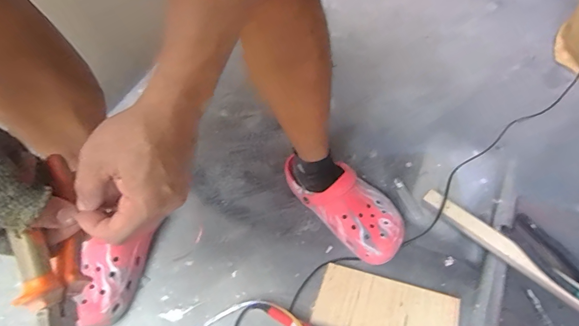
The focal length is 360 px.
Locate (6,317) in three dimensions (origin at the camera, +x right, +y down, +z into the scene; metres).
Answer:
(-0.446, 0.246, 0.640)

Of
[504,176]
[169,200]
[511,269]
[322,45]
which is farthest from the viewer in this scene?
[504,176]

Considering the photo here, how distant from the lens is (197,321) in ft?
1.907

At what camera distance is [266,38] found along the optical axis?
1.393 feet

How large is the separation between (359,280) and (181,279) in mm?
295

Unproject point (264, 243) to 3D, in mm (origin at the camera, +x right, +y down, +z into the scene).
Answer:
(-41, 142, 647)

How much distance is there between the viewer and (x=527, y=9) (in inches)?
37.87

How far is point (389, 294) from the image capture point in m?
0.543

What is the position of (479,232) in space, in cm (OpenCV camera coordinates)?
(30.9, 11.4, 55.6)

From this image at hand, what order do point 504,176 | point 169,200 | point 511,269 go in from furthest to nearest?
point 504,176 > point 511,269 > point 169,200

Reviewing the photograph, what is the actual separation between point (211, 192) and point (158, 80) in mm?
460

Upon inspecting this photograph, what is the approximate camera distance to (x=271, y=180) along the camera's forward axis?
0.732 meters

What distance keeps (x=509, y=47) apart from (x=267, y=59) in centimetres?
79.0

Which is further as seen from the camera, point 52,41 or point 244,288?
point 244,288

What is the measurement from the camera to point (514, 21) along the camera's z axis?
94.3cm

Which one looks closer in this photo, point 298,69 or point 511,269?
point 298,69

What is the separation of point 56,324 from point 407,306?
0.428 m

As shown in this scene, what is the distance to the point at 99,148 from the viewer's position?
0.289m

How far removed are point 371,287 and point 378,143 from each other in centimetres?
31.8

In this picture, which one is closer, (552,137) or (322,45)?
(322,45)

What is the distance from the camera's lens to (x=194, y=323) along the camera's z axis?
0.579 metres

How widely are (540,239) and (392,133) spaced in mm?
353

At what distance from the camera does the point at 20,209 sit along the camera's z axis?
290 millimetres
